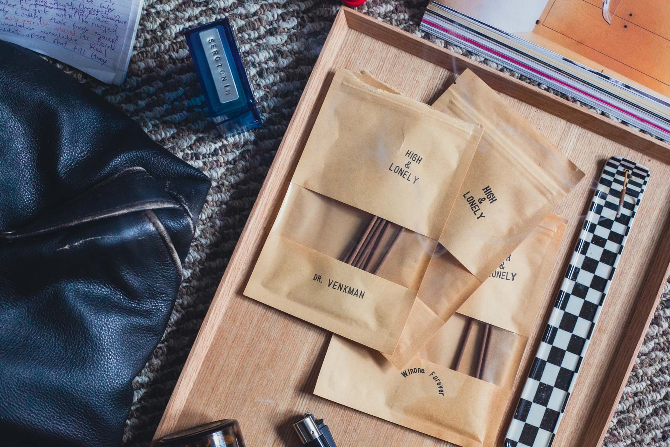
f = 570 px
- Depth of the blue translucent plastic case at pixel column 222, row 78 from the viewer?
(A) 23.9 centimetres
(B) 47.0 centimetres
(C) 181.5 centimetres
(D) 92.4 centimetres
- B
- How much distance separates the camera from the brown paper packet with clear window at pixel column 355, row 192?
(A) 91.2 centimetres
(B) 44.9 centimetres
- B
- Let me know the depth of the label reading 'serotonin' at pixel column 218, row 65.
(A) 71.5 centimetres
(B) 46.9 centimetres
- B
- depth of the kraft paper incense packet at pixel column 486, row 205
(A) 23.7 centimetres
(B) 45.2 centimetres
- B
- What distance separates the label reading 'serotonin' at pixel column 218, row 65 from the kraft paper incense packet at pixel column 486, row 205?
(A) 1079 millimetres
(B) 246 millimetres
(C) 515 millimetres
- B
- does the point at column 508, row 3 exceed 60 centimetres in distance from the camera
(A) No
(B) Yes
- A
